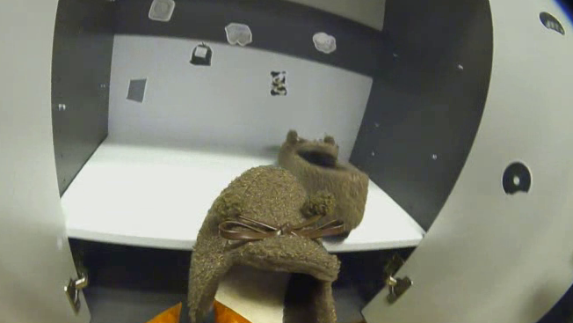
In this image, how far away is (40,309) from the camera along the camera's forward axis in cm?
15.8

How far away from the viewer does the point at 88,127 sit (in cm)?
36.5

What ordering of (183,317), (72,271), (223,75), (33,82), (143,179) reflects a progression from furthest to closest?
(223,75), (143,179), (72,271), (33,82), (183,317)

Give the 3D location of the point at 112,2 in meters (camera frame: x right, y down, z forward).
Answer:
(-0.275, -0.339, 0.359)

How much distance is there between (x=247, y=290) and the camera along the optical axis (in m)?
0.160

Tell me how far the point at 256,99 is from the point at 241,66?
0.082 meters

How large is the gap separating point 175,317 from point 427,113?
0.521 meters

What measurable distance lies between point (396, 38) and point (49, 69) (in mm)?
623

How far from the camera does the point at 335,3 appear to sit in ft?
1.726

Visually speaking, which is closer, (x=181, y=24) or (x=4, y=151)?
(x=4, y=151)

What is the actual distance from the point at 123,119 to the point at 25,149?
1.230 feet

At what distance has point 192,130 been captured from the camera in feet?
1.812

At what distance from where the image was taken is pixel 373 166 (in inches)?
24.27

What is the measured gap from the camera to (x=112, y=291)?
0.356 m

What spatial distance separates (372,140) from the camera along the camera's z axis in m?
0.626

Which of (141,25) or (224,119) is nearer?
(141,25)

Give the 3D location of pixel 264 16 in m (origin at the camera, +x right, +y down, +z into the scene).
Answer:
(-0.019, -0.328, 0.498)

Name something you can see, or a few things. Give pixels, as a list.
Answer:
- fuzzy brown slipper (266, 236)
